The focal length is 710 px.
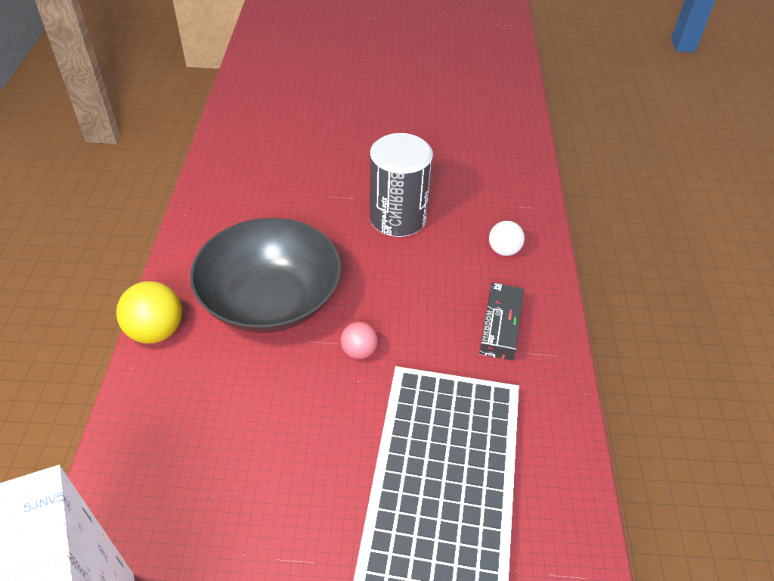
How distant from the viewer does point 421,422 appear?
27.53 inches

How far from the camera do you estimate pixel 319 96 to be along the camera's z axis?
42.87 inches

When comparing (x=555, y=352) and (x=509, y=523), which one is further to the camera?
(x=555, y=352)

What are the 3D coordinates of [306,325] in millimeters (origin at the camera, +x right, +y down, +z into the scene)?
(-91, 40, 793)

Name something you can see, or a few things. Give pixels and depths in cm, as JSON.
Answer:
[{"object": "ball", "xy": [359, 340], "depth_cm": 73.7}, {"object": "box", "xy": [502, 321], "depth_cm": 77.6}]

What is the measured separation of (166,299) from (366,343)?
21.5 cm

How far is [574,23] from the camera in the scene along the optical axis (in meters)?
2.52

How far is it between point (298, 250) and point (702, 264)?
1.27m

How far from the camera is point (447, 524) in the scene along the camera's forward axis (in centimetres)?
62.8

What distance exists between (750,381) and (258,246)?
3.875ft

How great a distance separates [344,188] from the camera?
949mm

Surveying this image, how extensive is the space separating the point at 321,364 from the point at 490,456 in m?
0.21

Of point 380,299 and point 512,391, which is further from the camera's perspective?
point 380,299

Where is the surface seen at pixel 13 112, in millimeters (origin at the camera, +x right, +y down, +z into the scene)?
(-1096, -523, 2073)

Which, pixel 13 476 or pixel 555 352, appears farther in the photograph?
pixel 13 476

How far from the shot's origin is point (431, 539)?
0.62 meters

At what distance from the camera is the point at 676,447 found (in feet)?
4.61

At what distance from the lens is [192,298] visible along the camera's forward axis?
32.07 inches
